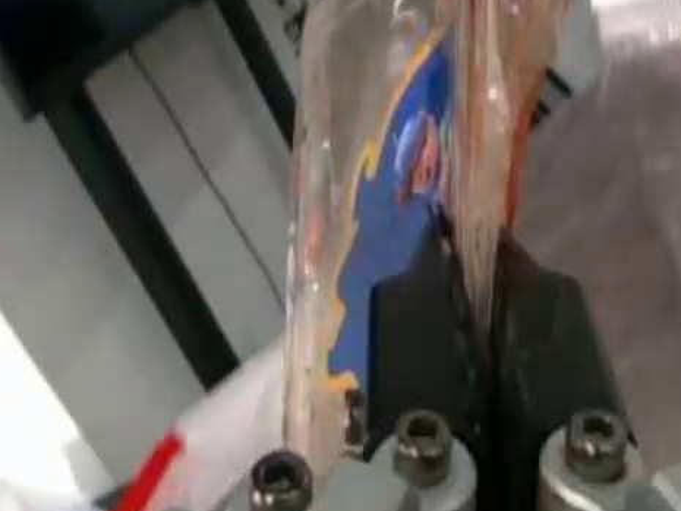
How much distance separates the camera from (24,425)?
0.871 metres

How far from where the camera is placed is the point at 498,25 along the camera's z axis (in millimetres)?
128

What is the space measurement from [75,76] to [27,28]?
0.063 metres

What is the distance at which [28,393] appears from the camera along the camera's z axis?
0.851 meters

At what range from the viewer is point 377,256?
14.6 cm

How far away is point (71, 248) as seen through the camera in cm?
93.2

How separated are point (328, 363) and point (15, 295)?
0.786 meters

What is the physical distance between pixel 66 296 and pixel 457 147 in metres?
0.859

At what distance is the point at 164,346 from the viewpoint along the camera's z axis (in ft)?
3.353

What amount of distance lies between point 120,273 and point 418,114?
2.962 ft

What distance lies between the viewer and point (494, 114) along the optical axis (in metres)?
0.125

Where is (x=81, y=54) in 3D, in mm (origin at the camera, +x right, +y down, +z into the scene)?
(-295, -173, 846)

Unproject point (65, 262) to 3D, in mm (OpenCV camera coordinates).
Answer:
(-340, 7, 917)

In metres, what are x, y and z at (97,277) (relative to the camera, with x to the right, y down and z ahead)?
(-0.313, 0.021, 0.953)

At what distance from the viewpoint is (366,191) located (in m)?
0.151

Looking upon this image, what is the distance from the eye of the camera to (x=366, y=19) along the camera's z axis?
15.7 centimetres
